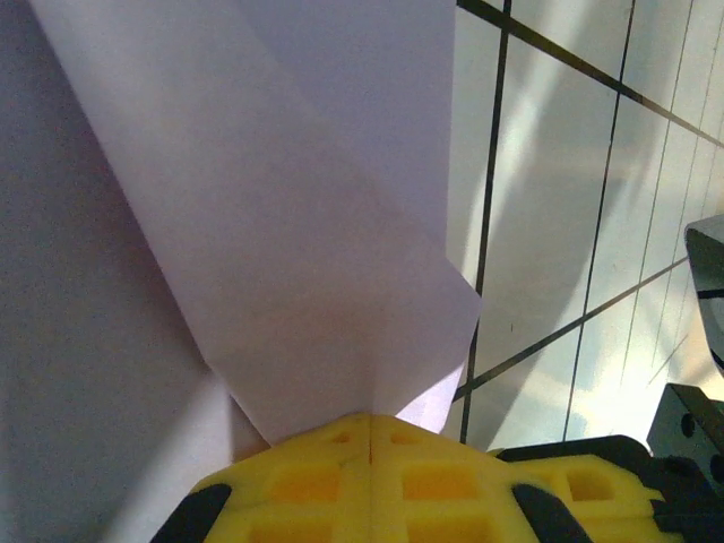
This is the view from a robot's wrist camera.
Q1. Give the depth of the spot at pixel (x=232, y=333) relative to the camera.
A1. About 7.1 cm.

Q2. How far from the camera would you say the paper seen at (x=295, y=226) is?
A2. About 7.3 cm.

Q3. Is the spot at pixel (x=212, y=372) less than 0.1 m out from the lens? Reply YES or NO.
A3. YES.

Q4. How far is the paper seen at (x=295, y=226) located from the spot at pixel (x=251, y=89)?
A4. About 2.2 cm.

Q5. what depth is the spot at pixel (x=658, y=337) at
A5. About 36.5 cm.

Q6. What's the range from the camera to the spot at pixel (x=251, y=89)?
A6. About 6.4 cm.

